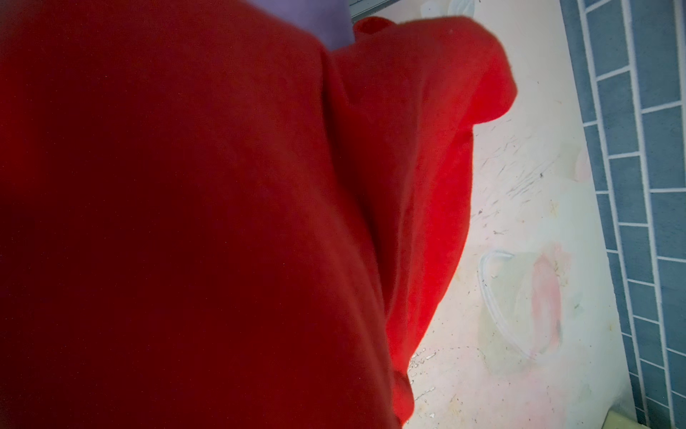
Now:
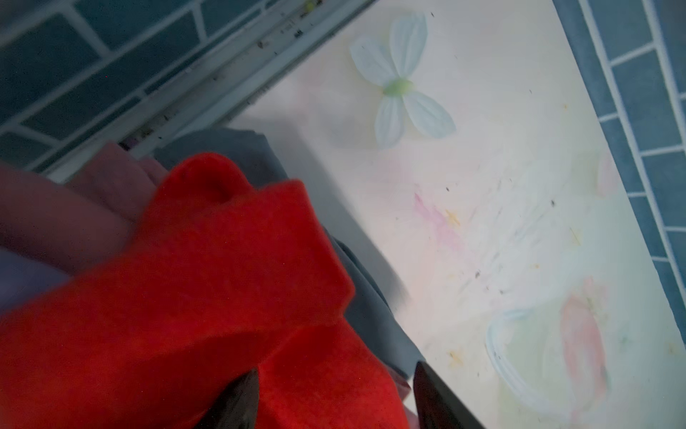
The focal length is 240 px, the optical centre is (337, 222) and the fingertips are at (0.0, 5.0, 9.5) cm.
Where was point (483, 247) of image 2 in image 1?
[487, 192]
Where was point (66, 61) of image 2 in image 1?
out of view
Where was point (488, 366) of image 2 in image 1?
[477, 288]
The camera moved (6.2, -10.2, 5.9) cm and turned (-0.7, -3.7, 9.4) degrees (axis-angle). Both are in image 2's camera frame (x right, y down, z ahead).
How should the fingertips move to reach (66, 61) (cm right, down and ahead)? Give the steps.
In image 1: out of view, so can't triangulate
Depth ≈ 13.2 cm
Right of the camera ≈ -14.9 cm
Down from the camera ≈ -8.3 cm
From the fingertips = (right, down, depth) − fingertips = (-14.9, -8.3, 13.2) − (0.0, 5.0, 9.5) = (-14.9, -13.3, 3.7) cm
Would the fingertips close on that exact spot? no
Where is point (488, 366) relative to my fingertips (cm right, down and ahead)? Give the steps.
In image 1: (477, 288)
Lens distortion: small
Corrected for the turn = (477, 288) rotated by (0.7, 3.7, -9.4) degrees = (507, 262)
Parallax in y = 262 − 366 = -104 px
Pixels from centre = 262 − 222 = 40 px
Depth = (focal length × move down − pixels from centre × move ahead) ÷ parallax = (240 × (-10.2) − 40 × 5.9) ÷ (-104) = (-2448 − 236) ÷ (-104) = -2684 ÷ (-104) = 25.8 cm
Right of the camera ≈ 16.2 cm
Down from the camera ≈ 14.4 cm
From the fingertips = (right, down, depth) − fingertips = (16.2, 14.4, 25.8) − (0.0, 5.0, 9.5) = (16.2, 9.4, 16.3) cm
Would the fingertips close on that exact spot? no
